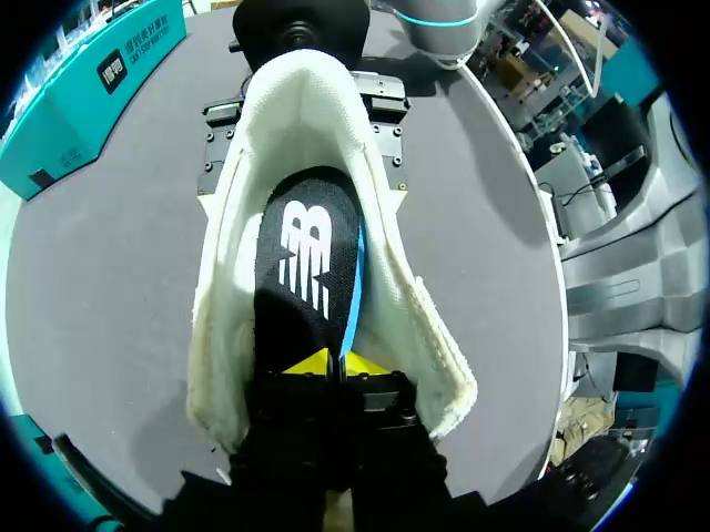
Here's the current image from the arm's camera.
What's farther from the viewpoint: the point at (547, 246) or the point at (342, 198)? the point at (547, 246)
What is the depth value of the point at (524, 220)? 23.9 cm
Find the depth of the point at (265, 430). 5.9 cm
